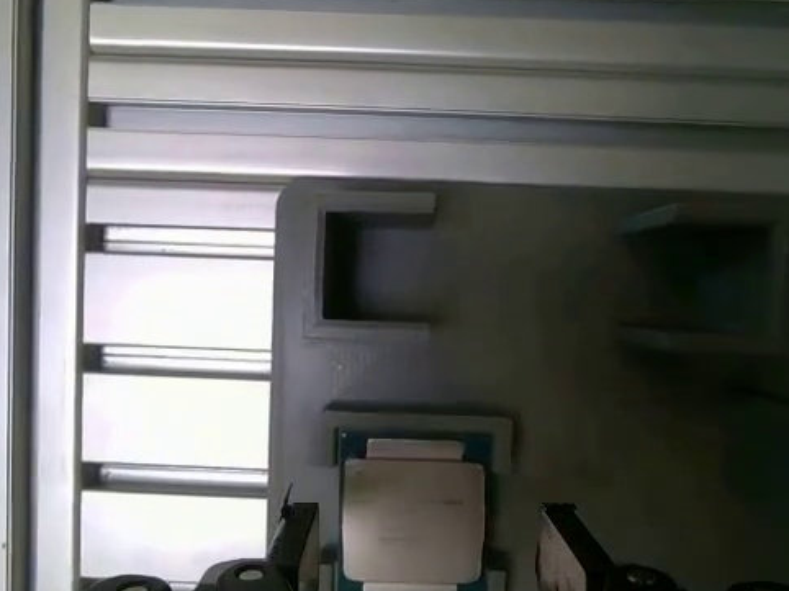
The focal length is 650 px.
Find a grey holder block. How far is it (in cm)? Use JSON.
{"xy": [714, 261], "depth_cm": 19.5}
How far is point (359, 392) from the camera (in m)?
0.20
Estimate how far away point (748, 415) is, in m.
0.19
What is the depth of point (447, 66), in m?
0.21
